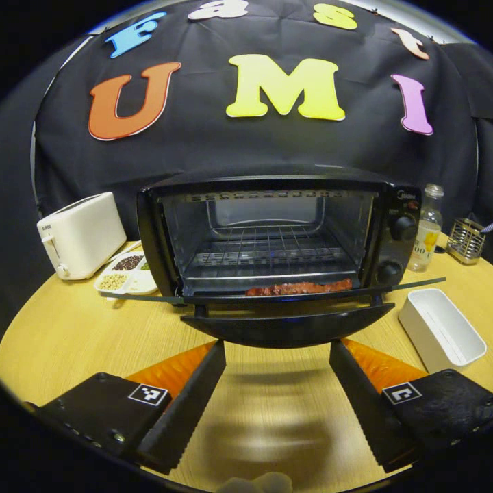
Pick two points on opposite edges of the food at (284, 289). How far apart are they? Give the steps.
Physical span: about 13.6 cm
Edges: (246, 292), (352, 284)
Span in pixels = sqrt((352 - 246)^2 + (292 - 284)^2) = 106 px
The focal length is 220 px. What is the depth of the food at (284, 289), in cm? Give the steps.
Distance = focal length * physical span / span in pixels = 220 * 13.6 / 106 = 28.2 cm
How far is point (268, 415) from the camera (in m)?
0.148
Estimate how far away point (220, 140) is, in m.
0.473
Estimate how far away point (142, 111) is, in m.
0.382
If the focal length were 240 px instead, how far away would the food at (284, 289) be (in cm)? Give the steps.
Distance = focal length * physical span / span in pixels = 240 * 13.6 / 106 = 30.8 cm
